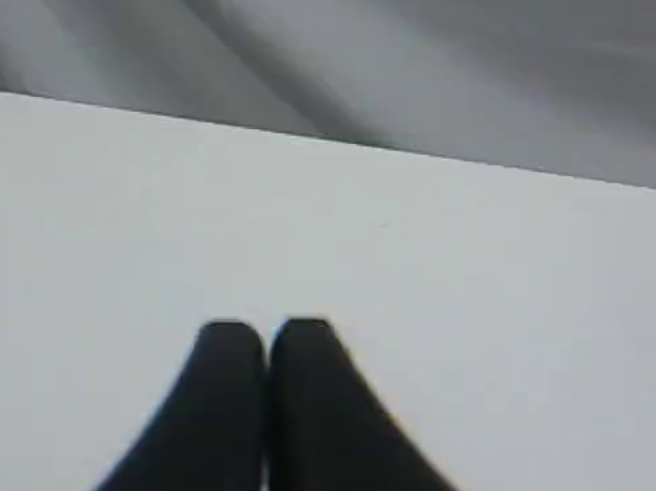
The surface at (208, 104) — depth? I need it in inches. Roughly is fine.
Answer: roughly 49 in
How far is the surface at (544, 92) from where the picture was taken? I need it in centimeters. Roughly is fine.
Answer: roughly 124 cm
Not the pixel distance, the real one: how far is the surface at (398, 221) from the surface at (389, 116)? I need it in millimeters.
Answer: roughly 617 mm
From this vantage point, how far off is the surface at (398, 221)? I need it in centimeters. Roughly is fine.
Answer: roughly 64 cm
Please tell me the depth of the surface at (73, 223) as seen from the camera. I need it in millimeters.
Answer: roughly 594 mm
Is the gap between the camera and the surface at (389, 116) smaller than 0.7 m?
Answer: no
